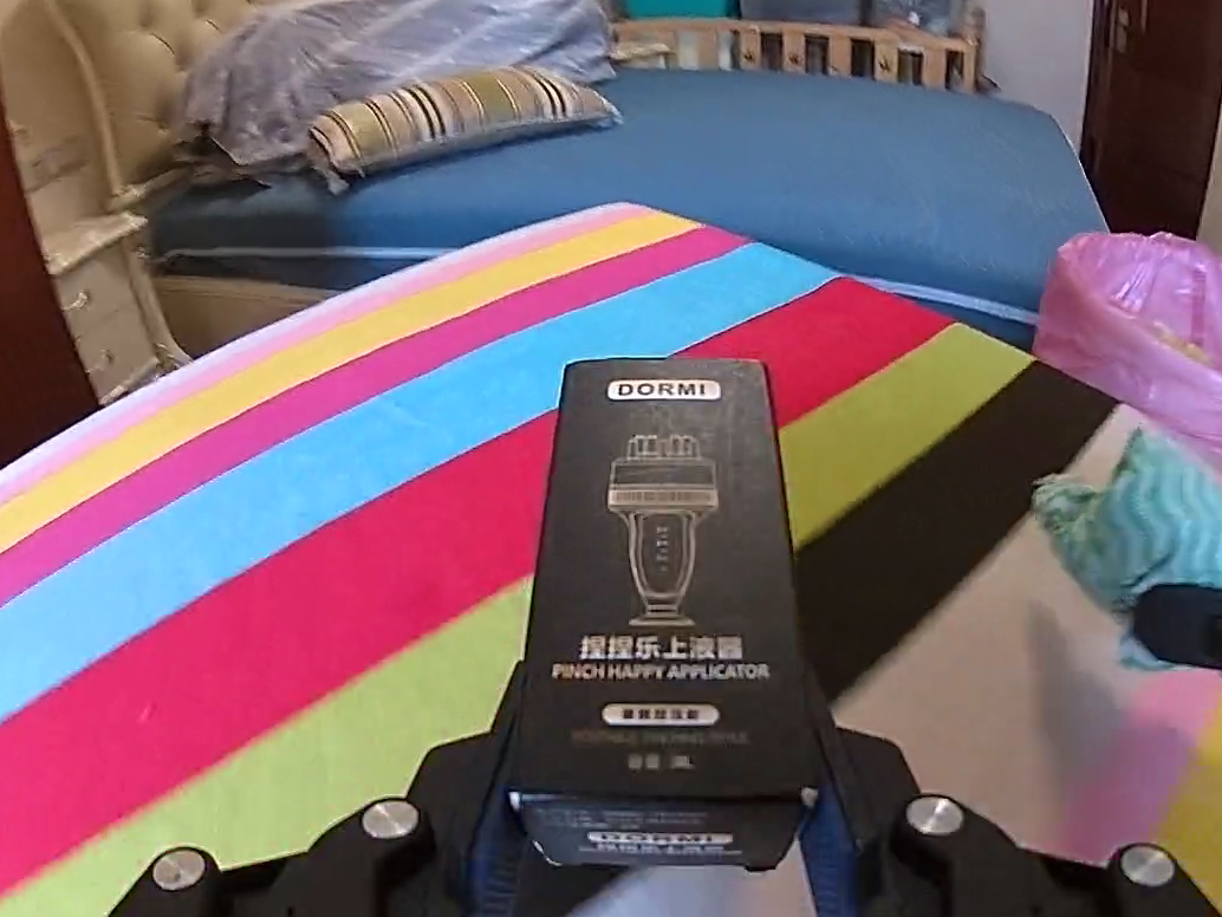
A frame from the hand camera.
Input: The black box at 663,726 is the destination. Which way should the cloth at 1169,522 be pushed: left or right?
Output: left
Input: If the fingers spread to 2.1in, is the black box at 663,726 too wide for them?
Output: nope
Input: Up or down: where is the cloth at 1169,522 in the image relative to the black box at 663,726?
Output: up
